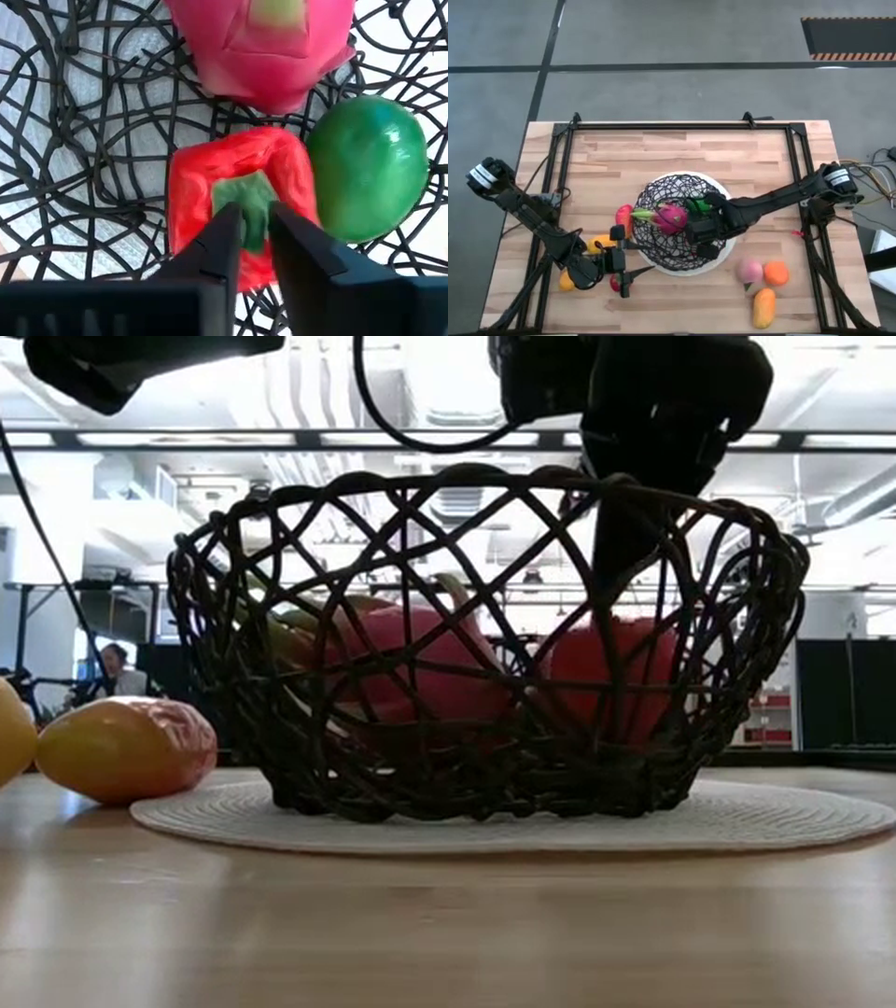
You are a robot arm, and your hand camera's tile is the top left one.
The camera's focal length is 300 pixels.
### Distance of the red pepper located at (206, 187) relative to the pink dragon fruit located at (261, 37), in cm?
5.8cm

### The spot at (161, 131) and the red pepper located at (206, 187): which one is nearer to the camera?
the red pepper located at (206, 187)

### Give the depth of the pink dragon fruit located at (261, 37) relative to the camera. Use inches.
4.4in

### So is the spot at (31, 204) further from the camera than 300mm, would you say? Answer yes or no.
no

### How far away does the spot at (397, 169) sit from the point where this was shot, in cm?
12.4cm

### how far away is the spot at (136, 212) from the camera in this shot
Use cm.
18.0cm

